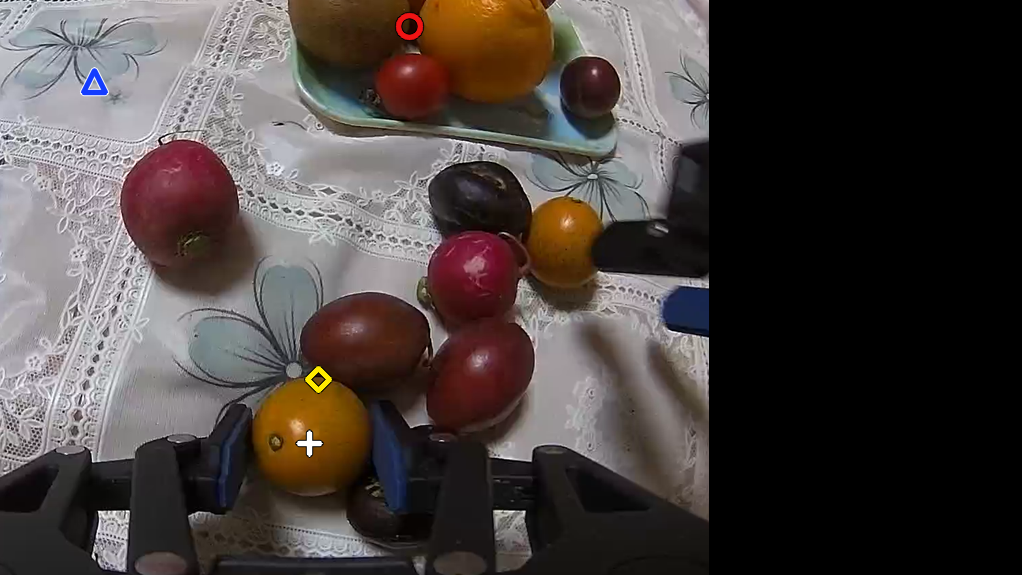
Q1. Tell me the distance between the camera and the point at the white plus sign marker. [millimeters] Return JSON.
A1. {"result_mm": 130}

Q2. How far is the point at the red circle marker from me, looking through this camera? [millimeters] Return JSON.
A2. {"result_mm": 233}

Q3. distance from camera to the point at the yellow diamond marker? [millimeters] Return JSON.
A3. {"result_mm": 148}

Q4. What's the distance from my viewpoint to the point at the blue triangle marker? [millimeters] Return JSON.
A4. {"result_mm": 187}

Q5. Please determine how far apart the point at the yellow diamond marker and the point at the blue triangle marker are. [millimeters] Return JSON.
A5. {"result_mm": 160}

